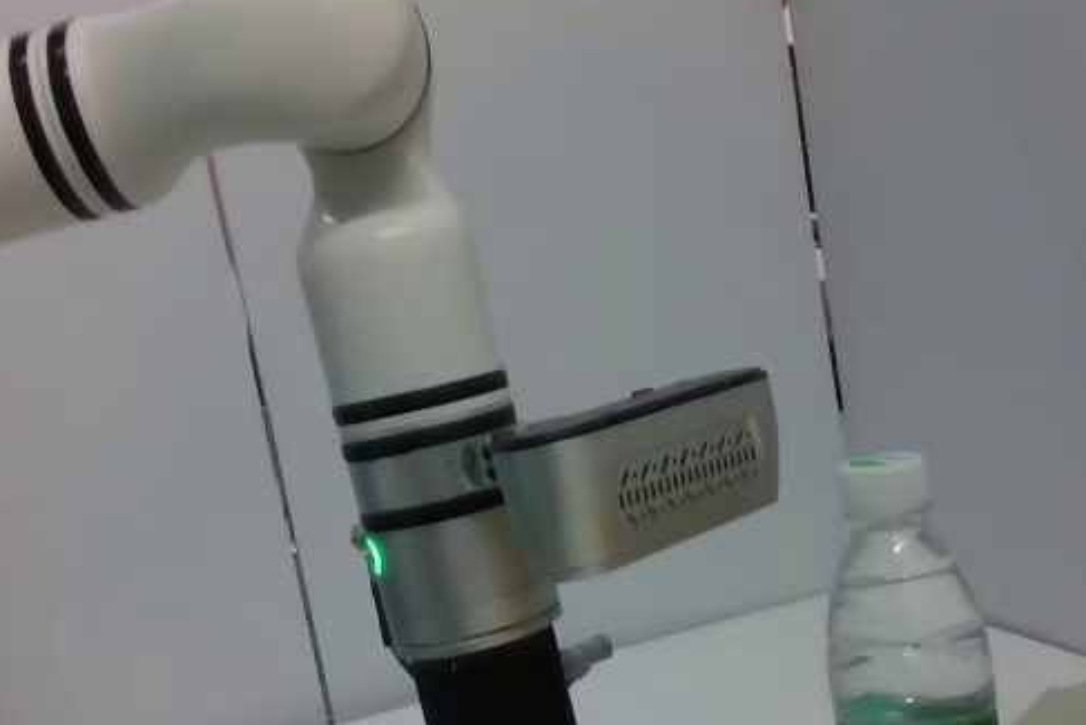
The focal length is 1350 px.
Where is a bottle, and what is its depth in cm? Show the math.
Position in the image: (908, 650)
Edges: (834, 706), (994, 687)
Size in pixels = √((994 - 834)² + (706 - 687)²) = 161 px
Actual size ≈ 5.9 cm
Depth = focal length × actual size / size in pixels = 1350 × 5.9 / 161 = 49.5 cm
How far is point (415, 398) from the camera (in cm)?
41.5
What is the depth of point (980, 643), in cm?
50.0
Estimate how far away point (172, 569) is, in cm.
87.6
